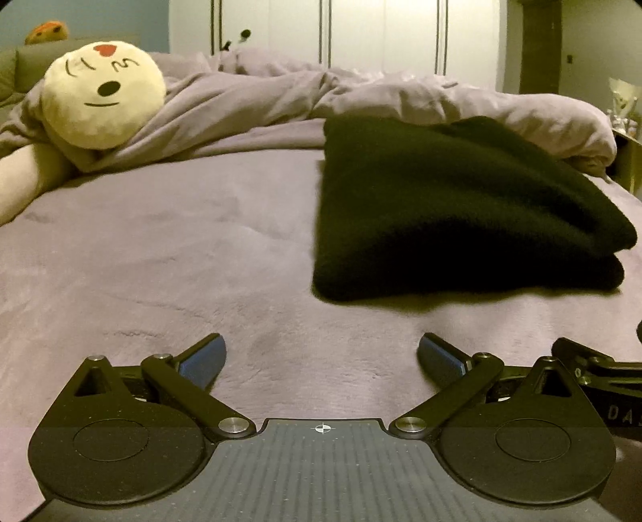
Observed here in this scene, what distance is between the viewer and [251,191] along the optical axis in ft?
0.999

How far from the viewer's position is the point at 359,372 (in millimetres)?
123

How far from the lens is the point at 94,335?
0.434 ft

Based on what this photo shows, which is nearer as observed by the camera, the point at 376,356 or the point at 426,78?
the point at 376,356

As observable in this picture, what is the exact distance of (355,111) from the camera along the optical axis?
513 mm

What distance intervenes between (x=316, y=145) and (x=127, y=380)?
18.69 inches

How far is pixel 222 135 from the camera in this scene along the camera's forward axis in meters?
0.474

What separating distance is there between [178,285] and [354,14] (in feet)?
6.965

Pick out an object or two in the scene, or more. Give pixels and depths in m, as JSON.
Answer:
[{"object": "round cream plush pillow", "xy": [102, 94], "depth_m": 0.355}, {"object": "black knitted garment", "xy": [453, 208], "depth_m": 0.143}]

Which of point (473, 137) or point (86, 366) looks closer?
point (86, 366)

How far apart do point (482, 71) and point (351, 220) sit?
216.9cm

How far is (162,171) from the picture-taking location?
40.4cm

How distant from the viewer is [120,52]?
0.383 metres

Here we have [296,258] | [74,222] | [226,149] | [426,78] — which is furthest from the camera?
[426,78]

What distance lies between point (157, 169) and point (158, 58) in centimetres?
65.3

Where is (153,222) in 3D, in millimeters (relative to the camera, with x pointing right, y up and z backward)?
(-160, 39, -252)

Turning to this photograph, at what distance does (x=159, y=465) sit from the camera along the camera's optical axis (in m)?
0.042

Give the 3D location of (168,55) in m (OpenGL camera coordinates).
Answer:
(-0.515, 0.702, -0.725)
